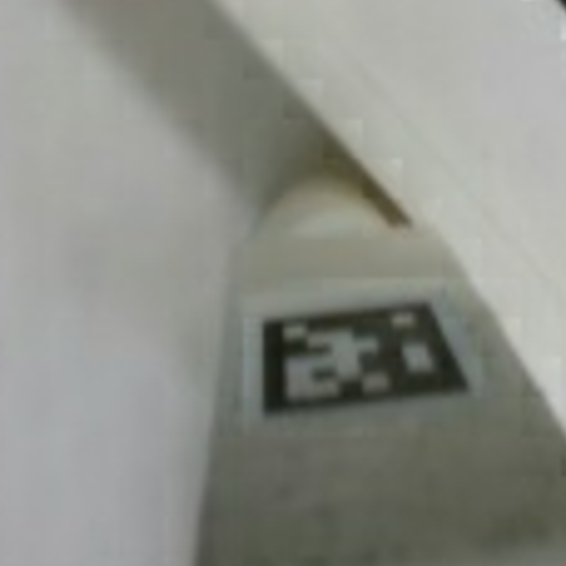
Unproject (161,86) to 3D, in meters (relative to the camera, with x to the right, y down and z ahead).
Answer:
(-0.021, -0.019, 0.137)

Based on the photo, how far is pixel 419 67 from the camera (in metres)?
0.112

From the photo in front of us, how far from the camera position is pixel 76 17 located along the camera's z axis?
13.6 centimetres

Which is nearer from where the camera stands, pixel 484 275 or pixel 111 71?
pixel 484 275

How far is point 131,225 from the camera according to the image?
0.459 feet

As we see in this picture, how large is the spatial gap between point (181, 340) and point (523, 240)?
0.061 meters

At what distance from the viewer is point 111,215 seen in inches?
5.50

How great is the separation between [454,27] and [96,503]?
8.0cm

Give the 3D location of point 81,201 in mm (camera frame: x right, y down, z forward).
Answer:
(-35, -8, 139)

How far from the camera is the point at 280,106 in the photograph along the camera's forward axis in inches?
5.42

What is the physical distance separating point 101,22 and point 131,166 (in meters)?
0.015

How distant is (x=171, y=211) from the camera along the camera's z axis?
14.0 cm

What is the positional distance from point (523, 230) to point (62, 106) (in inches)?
3.08

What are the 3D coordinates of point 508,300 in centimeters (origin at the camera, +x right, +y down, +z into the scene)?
(3.4, 0.1, 11.6)

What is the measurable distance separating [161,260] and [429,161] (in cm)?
5.1

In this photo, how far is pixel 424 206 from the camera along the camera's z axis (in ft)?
0.374

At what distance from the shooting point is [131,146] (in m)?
0.138

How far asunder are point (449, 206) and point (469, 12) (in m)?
0.016

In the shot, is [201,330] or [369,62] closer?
[369,62]

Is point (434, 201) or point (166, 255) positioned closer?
point (434, 201)

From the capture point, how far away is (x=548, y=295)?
116mm
